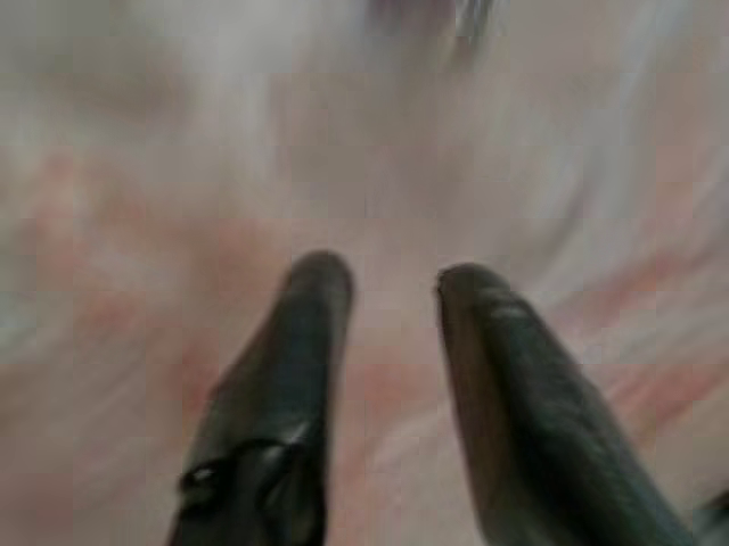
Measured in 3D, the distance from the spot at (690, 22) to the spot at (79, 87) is 19.2 centimeters.
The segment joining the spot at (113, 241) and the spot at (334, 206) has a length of 8.5 centimeters.
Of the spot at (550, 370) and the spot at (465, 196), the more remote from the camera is the spot at (465, 196).
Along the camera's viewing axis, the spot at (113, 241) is 17.3 centimeters out.
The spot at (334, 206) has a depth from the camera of 17.3 centimeters.
